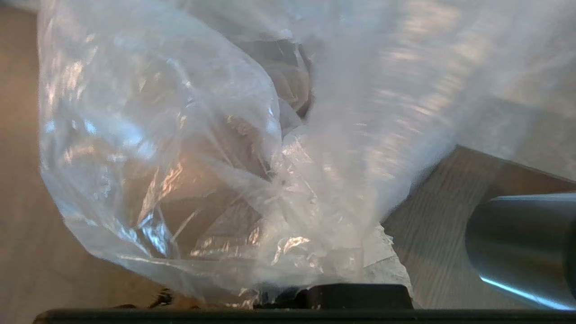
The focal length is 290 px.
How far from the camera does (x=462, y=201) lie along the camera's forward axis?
674 millimetres

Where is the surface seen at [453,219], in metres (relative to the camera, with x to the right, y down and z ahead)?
(0.386, 0.132, 0.669)

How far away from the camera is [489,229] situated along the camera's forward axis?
579 millimetres

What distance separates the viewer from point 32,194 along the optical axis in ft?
3.062

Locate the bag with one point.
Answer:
(216, 171)

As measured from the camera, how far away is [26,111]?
3.347 ft

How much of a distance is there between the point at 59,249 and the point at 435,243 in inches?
41.46

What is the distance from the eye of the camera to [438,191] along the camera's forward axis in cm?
68.8

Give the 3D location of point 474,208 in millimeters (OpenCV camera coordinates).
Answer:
(435, 106, 667)

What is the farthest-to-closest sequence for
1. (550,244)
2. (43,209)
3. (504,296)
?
(43,209) → (504,296) → (550,244)

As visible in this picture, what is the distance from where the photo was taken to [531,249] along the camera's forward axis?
458 mm

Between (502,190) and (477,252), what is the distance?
0.532 feet

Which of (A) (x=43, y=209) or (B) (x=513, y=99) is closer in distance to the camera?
(B) (x=513, y=99)

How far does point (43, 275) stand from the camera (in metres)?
0.855

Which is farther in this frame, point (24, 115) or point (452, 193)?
point (24, 115)

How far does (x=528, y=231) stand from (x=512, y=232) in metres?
0.038

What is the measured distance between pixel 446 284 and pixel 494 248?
0.145 metres

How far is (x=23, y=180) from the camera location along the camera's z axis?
95.3 centimetres
